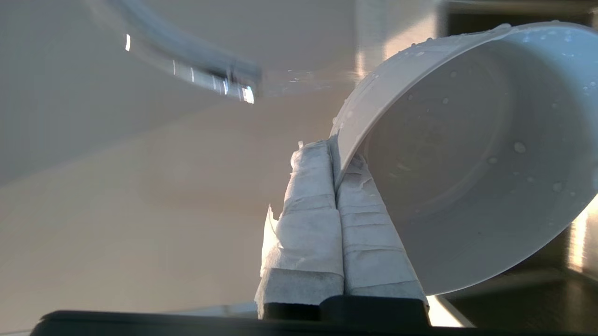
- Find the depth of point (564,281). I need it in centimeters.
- 42.4cm
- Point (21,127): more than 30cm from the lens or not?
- yes
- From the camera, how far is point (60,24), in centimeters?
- 46.8cm
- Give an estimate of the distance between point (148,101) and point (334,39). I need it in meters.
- 0.340m
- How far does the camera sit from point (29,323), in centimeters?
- 54.2cm
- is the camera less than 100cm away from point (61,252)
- yes
